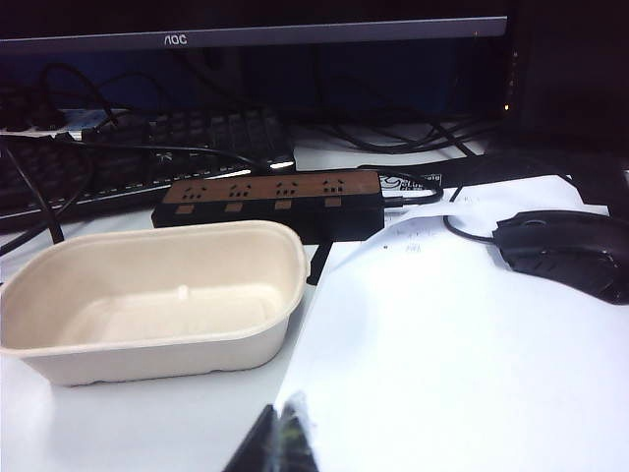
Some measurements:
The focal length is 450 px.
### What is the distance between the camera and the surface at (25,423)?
24.9cm.

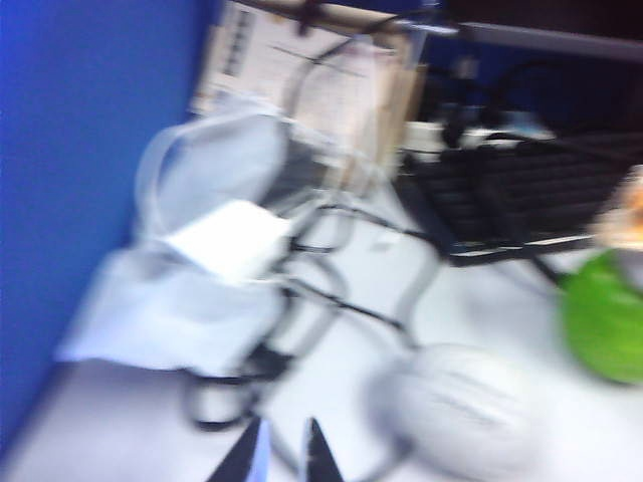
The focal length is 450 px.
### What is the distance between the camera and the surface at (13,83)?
18.3cm.

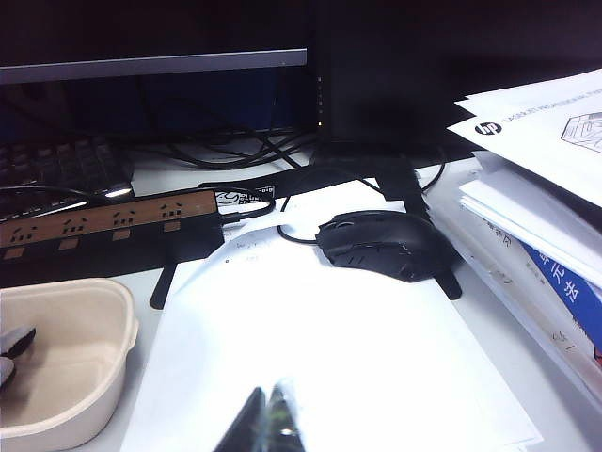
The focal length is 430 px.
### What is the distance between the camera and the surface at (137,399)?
27.0cm.

